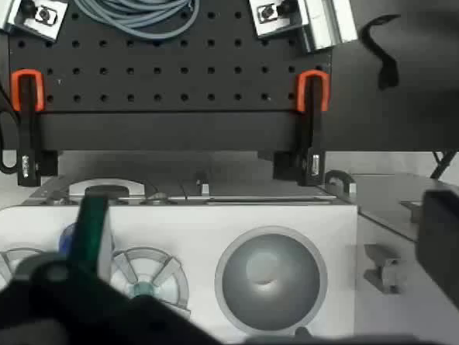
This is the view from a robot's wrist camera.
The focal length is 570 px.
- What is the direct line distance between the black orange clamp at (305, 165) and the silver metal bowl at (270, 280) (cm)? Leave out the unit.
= 35.7
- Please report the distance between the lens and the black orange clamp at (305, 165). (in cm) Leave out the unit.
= 53.0
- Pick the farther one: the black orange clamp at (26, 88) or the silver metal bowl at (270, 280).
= silver metal bowl
